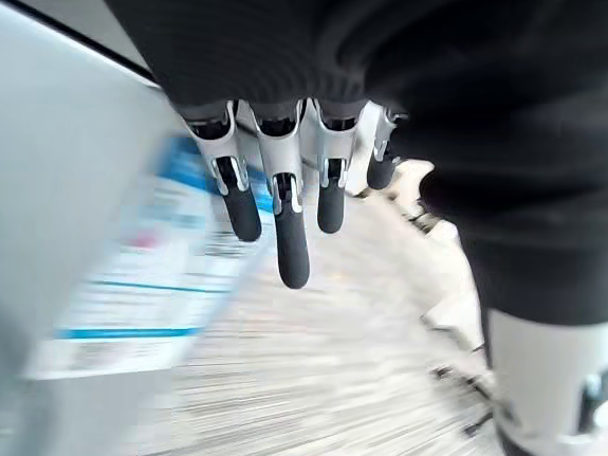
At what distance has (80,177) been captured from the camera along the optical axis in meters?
0.14

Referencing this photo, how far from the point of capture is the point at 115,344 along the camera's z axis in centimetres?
20.4

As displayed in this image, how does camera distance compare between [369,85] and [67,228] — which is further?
[67,228]

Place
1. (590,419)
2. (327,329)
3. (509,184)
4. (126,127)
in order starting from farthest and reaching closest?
(327,329) > (126,127) > (590,419) > (509,184)

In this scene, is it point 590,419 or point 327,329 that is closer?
point 590,419

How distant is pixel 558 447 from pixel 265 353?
818 mm

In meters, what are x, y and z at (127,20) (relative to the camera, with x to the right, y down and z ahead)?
(-0.034, -0.040, 0.066)

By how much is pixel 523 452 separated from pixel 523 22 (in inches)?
4.90

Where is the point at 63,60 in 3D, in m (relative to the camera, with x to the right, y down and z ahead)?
(-0.078, -0.054, 0.113)

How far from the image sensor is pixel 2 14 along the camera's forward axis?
10.0cm

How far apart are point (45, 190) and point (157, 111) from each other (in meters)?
0.05

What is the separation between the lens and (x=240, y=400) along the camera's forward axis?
0.71 meters

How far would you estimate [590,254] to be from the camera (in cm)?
6.4

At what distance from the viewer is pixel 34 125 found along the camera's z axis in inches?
4.71

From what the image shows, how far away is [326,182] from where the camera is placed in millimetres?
160

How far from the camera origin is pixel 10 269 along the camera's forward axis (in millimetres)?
147

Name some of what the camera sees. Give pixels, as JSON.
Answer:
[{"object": "blue-and-white sticker", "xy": [147, 275]}]
